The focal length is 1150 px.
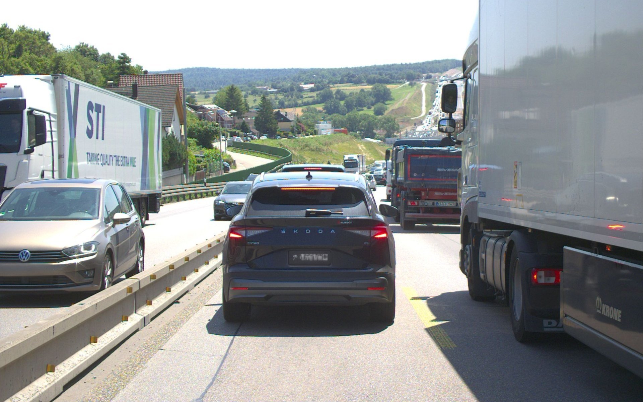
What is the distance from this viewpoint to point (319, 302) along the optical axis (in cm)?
1116

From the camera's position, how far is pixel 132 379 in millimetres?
8924

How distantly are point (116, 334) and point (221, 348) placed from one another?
3.13ft

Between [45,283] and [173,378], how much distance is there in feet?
21.3

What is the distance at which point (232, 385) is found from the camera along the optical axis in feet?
28.4

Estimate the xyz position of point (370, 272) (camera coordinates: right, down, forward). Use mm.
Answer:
(500, 728, 11147)

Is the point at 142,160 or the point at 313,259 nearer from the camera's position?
the point at 313,259

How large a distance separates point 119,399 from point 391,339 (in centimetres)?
365

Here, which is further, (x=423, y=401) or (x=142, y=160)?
(x=142, y=160)

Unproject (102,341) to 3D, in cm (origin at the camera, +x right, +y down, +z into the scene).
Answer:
(-182, 121, 962)

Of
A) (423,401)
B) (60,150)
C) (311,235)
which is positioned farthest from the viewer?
(60,150)

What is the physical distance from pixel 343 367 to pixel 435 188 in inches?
961

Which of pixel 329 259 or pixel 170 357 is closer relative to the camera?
pixel 170 357

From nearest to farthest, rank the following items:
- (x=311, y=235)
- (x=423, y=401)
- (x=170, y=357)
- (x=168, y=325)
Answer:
1. (x=423, y=401)
2. (x=170, y=357)
3. (x=311, y=235)
4. (x=168, y=325)

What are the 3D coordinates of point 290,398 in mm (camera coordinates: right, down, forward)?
(-202, 1420, 8154)

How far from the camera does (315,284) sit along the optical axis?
36.4 feet

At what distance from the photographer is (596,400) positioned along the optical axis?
26.7 ft

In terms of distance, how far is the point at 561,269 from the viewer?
9741 mm

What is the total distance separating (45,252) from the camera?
49.0 feet

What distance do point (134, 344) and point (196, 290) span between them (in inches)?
185

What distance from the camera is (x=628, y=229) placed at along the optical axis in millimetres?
6948

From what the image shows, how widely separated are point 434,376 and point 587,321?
4.49 ft

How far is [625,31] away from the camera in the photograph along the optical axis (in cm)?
706
